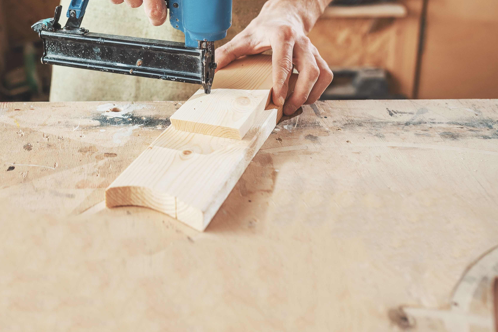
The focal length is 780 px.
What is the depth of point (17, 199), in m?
0.78
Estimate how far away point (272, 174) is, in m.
0.83
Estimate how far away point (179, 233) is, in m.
0.73
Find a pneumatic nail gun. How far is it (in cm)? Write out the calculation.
Pixel: (184, 4)
Opposite edges: (34, 26), (231, 4)
Span in pixels = √((231 - 34)² + (26 - 4)²) = 198 px
Real span ≈ 22.5 cm
Depth = focal length × real span / span in pixels = 780 × 22.5 / 198 = 88.6 cm
